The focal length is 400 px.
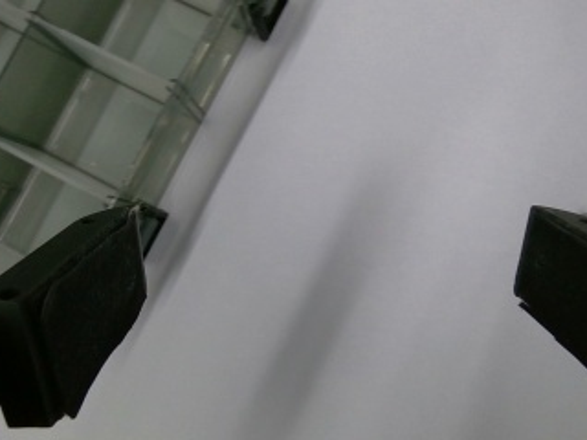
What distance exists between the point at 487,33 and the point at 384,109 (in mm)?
60

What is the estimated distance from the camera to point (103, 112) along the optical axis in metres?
0.191

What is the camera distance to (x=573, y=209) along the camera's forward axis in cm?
17.5

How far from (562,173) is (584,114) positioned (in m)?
0.029

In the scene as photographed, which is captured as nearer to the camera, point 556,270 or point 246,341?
point 556,270

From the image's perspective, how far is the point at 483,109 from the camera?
0.181m

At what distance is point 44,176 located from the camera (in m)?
0.191

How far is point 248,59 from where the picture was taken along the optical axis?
18.9cm

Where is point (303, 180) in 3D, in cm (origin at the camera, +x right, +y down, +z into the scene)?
(0.5, -1.8, 18.4)

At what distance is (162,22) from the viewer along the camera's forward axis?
193 mm

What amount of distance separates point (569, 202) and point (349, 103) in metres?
0.109

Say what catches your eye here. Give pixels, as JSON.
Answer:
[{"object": "smoky clear plastic compartment box", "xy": [52, 118]}]

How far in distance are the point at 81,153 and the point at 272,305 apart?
0.116 metres

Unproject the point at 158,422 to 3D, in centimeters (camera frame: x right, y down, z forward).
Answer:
(-6.1, 9.2, 18.0)

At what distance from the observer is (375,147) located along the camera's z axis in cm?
18.3

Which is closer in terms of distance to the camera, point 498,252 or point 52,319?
point 52,319

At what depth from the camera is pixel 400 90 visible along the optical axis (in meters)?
0.184
